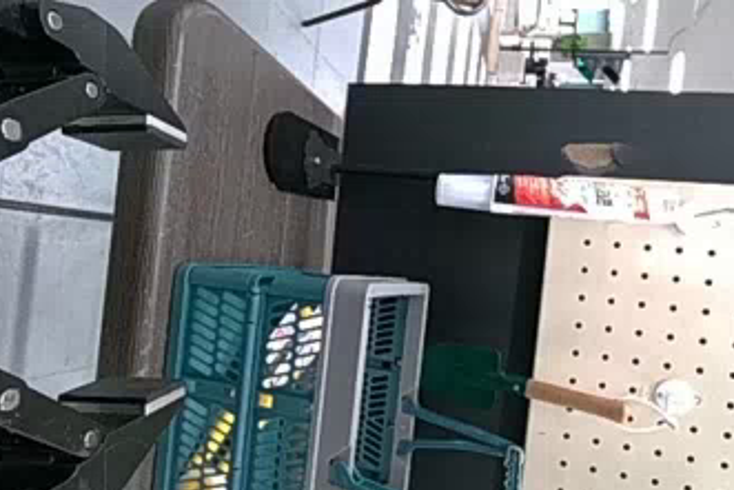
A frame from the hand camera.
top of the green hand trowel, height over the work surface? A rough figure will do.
327mm

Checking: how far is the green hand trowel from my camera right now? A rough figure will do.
490mm

